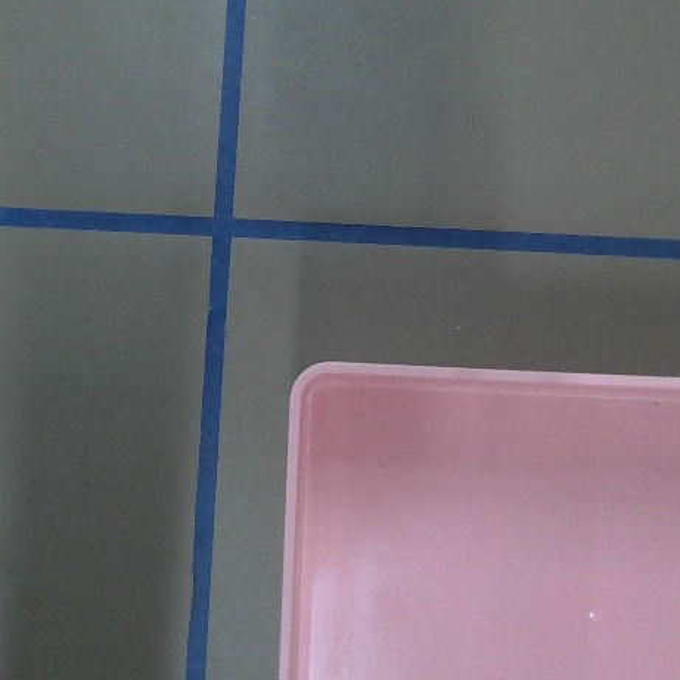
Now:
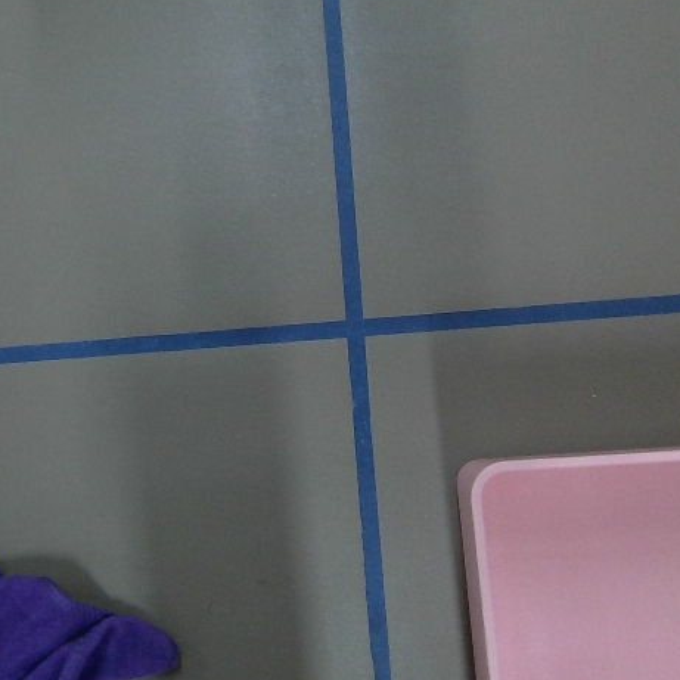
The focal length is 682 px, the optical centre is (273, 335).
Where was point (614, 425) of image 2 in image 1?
[471, 360]
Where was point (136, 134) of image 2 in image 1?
out of view
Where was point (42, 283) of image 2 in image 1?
out of view
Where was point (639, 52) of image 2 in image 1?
out of view
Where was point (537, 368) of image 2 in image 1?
[404, 292]
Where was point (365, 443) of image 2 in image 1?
[215, 350]
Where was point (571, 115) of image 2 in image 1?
[477, 33]
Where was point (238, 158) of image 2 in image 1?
[119, 25]
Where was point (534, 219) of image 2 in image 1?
[423, 137]
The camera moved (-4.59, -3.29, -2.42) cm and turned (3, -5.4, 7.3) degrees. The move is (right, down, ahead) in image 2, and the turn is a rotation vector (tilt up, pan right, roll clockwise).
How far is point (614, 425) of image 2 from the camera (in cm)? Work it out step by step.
Match in image 1: (471, 360)
Lens distortion: small
With the camera's turn undone = (471, 360) rotated by (-3, 5.4, -7.3) degrees = (547, 367)
Shift in x = 547 - 614 = -67 px
Pixels from centre = 547 - 273 = 274 px
Depth = (focal length · move right - pixels from centre · move ahead) / shift = (682 · (-4.59) - 274 · (-2.42)) / (-67) = (-3130.38 - (-663.08)) / (-67) = -2467.3 / (-67) = 36.8 cm
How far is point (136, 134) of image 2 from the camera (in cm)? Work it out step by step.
Match in image 1: out of view, so can't triangulate
Depth by eye ≈ 41.6 cm
